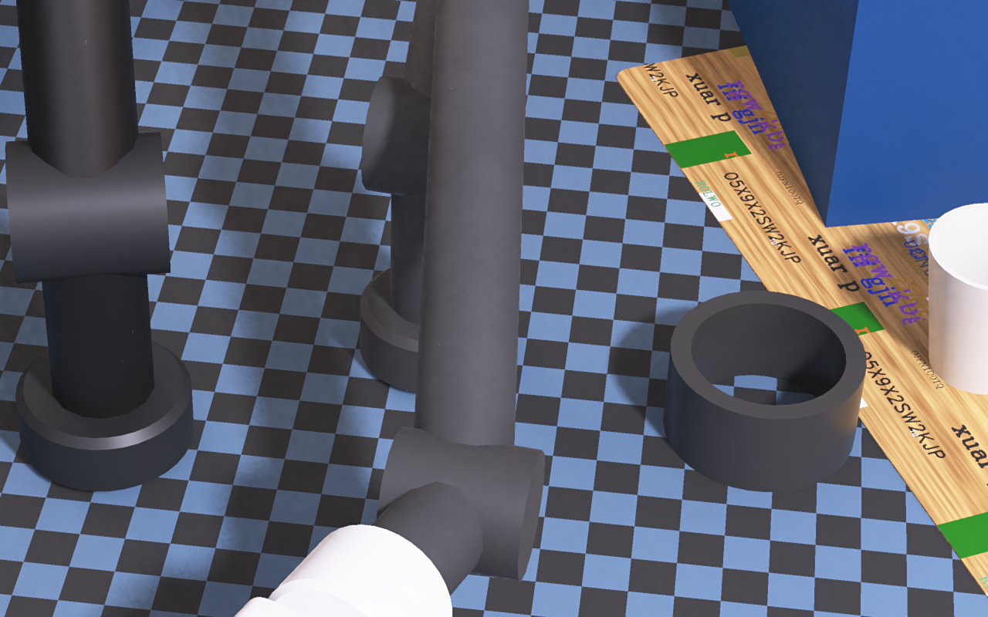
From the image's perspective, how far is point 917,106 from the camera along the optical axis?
1383 millimetres

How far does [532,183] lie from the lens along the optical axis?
1450mm

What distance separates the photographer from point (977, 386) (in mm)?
1321

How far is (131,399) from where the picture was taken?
4.067 feet

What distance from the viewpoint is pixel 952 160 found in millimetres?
1411

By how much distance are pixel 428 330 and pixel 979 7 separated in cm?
39.3

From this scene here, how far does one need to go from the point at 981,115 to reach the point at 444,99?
357mm

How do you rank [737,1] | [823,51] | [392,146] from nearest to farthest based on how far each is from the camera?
[392,146], [823,51], [737,1]

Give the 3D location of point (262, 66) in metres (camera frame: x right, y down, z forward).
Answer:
(-0.136, -0.142, 1.528)

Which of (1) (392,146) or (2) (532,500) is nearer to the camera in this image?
(2) (532,500)

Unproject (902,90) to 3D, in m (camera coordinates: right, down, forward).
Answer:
(0.216, -0.115, 1.375)

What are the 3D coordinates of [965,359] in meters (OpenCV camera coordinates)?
(0.237, 0.025, 1.310)

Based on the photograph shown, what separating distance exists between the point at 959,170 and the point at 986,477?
0.210 meters

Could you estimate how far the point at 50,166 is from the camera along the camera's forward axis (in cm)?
116.0

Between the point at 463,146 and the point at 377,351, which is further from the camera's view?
the point at 377,351

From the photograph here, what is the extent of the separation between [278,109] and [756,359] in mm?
339

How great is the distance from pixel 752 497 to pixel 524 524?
216 mm

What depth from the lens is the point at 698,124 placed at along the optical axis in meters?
1.497

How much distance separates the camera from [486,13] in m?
1.191

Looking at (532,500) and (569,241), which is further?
(569,241)

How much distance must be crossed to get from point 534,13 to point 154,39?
0.752 feet

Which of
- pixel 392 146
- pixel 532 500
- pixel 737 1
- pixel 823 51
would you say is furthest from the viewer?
pixel 737 1

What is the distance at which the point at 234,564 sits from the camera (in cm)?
121.7
